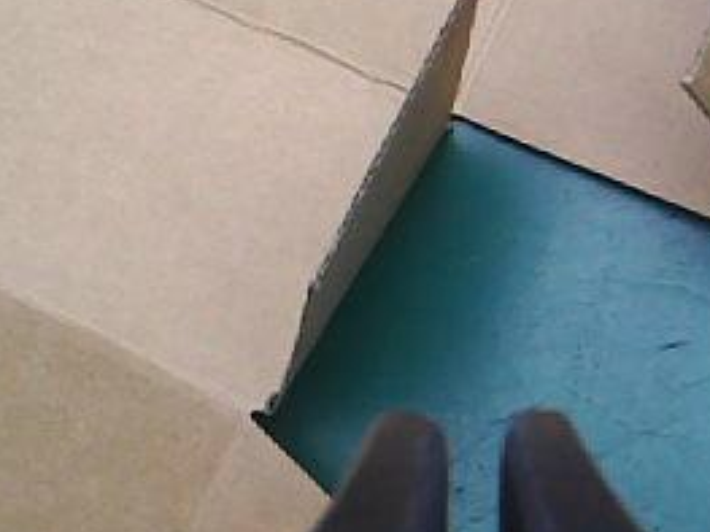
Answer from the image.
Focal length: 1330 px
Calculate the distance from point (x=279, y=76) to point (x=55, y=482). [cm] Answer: 12.5
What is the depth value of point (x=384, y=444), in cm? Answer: 11.2
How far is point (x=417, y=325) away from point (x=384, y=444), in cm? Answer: 24.7
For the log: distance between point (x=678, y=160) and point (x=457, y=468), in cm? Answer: 10.0
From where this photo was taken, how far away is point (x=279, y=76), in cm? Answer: 38.1
